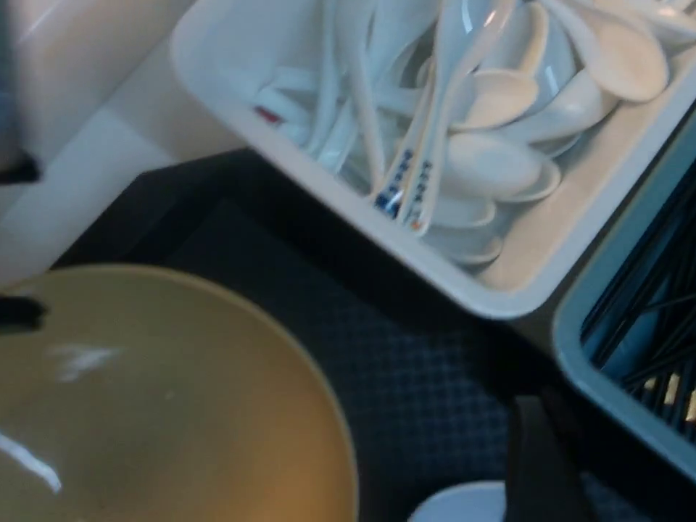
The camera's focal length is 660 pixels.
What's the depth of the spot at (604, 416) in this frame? 39.6 cm
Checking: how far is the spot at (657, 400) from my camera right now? 39.6 cm
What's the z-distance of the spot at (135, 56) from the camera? 41.4 cm
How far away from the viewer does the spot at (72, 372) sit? 36.0 cm
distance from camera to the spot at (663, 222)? 41.3 cm
